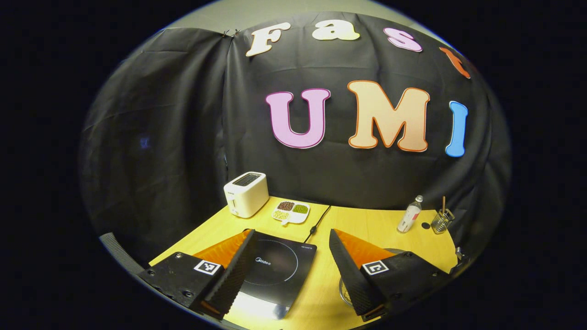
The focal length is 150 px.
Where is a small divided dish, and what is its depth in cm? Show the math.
Pixel: (290, 212)
Edge pixels: (273, 210), (307, 216)
Size in pixels = √((307 − 273)² + (216 − 210)²) = 35 px
Real size ≈ 14.3 cm
Depth = focal length × real size ÷ size in pixels = 150 × 14.3 ÷ 35 = 61.3 cm
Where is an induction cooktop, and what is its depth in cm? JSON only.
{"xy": [284, 255], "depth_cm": 33.2}
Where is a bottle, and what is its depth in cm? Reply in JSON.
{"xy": [414, 207], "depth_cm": 37.2}
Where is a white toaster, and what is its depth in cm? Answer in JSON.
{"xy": [245, 189], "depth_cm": 51.9}
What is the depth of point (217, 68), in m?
0.561
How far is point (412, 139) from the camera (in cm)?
41.6
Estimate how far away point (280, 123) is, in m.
0.596
